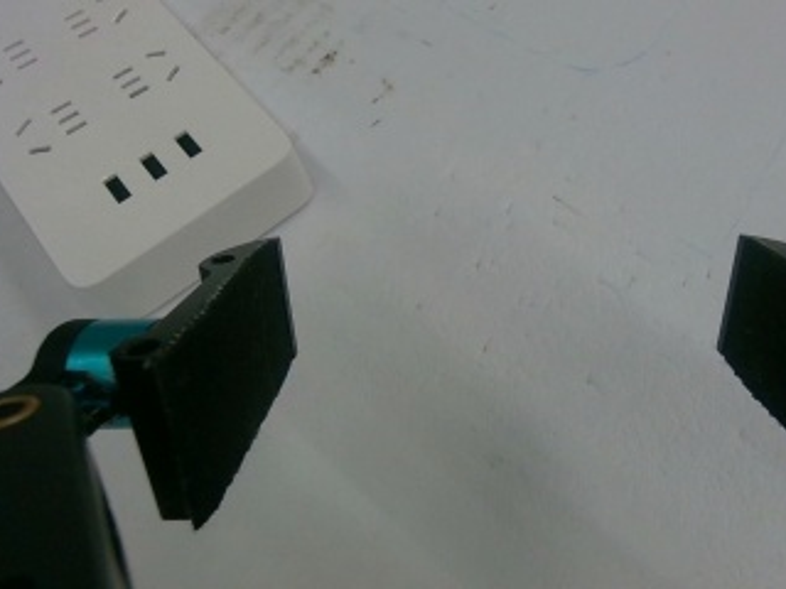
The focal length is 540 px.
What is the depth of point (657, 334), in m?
0.192
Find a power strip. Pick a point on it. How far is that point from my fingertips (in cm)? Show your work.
Where the fingertips would meet: at (505, 325), depth: about 11.2 cm
Power strip: at (143, 160), depth: about 18.7 cm
Forward = object depth - fingertip depth = 18.7 - 11.2 = 7.5 cm
Right of the fingertips: about -12.1 cm
Down from the fingertips: about -5.3 cm
Total distance = sqrt(forward^2 + right^2 + down^2) = sqrt(7.5^2 + (-12.1)^2 + (-5.3)^2) = 15.2 cm
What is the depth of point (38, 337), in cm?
19.2
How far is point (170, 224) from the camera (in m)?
0.176
